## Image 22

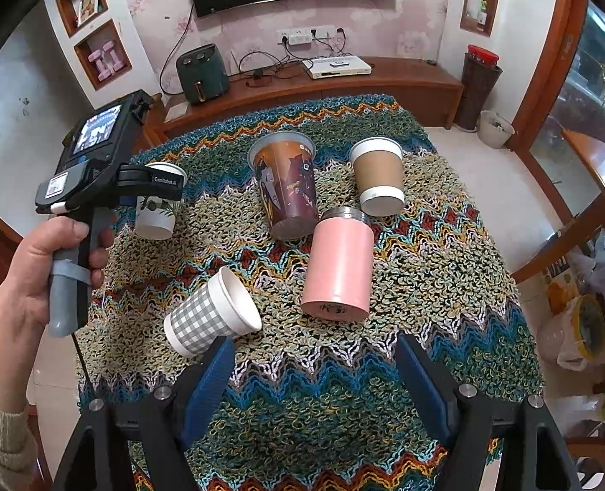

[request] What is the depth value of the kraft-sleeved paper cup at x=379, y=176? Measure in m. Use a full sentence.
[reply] The kraft-sleeved paper cup at x=379, y=176 appears at a camera distance of 0.280 meters.
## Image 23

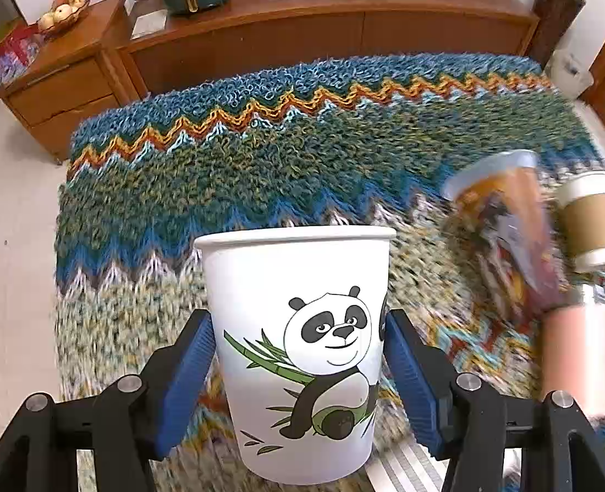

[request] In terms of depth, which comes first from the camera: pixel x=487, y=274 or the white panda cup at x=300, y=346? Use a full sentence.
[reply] Of pixel x=487, y=274 and the white panda cup at x=300, y=346, the camera is closer to the white panda cup at x=300, y=346.
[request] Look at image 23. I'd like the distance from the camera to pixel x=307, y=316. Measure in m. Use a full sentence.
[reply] The camera is separated from pixel x=307, y=316 by 0.088 meters.
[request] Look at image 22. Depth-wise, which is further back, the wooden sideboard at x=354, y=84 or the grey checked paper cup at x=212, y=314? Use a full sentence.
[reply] Of the two, the wooden sideboard at x=354, y=84 and the grey checked paper cup at x=212, y=314, the farther is the wooden sideboard.
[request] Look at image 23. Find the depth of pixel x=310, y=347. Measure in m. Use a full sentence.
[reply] Looking through the camera, pixel x=310, y=347 is about 0.089 meters away.
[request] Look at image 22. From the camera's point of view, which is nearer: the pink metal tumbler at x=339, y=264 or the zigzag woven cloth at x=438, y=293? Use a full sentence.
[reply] Checking the pink metal tumbler at x=339, y=264 against the zigzag woven cloth at x=438, y=293, the one with less depth is the pink metal tumbler.
